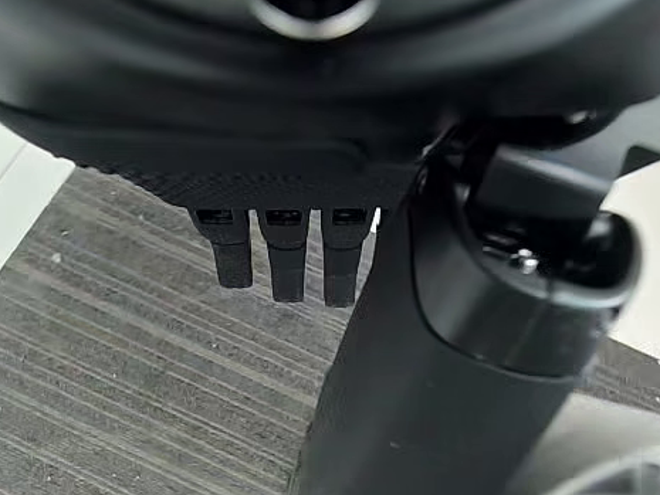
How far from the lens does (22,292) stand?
0.52 m

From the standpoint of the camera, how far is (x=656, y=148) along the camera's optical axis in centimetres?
6.5

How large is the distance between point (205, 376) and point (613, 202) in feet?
1.62

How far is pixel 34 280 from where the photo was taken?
1.737 ft

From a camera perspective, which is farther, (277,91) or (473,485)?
(473,485)

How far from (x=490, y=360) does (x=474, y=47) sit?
4.3cm

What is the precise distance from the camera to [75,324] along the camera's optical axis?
51.9 cm

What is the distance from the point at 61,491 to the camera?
0.45 metres

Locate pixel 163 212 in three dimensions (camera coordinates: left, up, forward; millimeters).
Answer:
(228, 48, 590)

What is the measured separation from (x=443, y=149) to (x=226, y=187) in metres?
0.04

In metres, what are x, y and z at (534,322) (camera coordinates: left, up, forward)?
(-0.029, -0.011, 0.061)

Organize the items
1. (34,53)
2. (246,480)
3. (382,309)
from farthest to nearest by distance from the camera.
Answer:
(246,480) > (382,309) > (34,53)

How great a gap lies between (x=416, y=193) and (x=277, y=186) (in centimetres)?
2.5

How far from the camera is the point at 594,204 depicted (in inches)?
2.44

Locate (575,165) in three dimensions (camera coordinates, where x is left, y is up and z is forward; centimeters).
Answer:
(-3.3, 1.1, 6.1)

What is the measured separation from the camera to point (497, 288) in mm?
60

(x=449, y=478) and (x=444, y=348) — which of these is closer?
(x=444, y=348)

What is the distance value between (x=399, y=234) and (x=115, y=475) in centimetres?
53.6

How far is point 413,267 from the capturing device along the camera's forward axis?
0.229 feet

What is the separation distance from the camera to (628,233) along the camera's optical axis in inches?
2.55

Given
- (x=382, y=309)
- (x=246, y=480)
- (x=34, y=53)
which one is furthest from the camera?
(x=246, y=480)

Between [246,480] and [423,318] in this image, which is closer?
[423,318]
